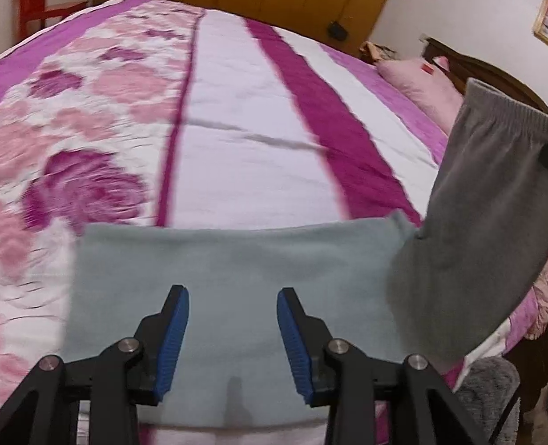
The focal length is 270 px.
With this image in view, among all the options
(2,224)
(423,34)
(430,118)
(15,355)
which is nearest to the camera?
(15,355)

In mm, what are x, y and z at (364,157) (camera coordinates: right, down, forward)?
(164, -115, 463)

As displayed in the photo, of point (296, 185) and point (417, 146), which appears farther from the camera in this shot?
point (417, 146)

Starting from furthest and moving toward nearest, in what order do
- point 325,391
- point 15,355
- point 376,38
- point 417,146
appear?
point 376,38
point 417,146
point 15,355
point 325,391

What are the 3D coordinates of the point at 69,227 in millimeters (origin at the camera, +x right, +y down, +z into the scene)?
(-159, 4, 170)

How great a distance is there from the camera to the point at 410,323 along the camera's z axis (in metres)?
0.254

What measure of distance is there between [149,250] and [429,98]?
1.479 metres

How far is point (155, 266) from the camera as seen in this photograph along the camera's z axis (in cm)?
18.5

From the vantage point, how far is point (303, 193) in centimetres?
31.9

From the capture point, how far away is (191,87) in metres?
0.376

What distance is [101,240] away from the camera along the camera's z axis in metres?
0.177

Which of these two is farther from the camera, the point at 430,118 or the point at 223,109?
the point at 430,118

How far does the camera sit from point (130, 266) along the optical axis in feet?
0.579

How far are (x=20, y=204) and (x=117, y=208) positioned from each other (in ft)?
0.308

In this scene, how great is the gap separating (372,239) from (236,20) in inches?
47.34

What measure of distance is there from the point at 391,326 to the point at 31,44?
81.2 cm

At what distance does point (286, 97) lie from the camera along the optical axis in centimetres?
49.4

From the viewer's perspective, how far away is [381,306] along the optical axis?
0.252 m

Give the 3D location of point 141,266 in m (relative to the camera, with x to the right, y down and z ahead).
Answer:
(-0.095, 0.033, 0.180)

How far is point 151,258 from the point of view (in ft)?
0.615

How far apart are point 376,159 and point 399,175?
0.058 metres

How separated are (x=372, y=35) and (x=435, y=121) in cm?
207.7

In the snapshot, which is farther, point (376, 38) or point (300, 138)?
point (376, 38)
